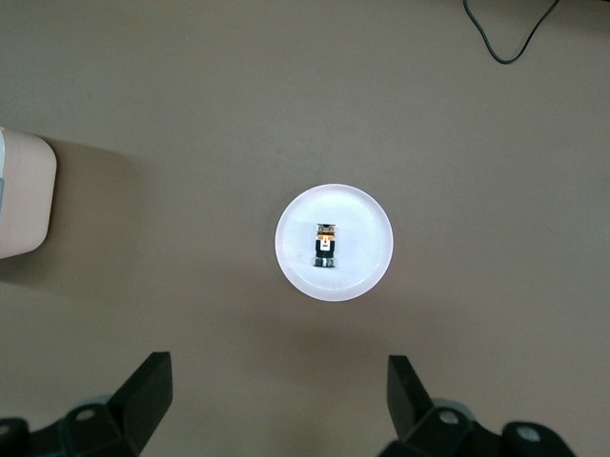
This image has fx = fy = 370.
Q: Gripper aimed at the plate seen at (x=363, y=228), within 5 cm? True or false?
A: False.
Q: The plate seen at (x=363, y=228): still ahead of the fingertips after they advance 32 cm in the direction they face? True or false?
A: True.
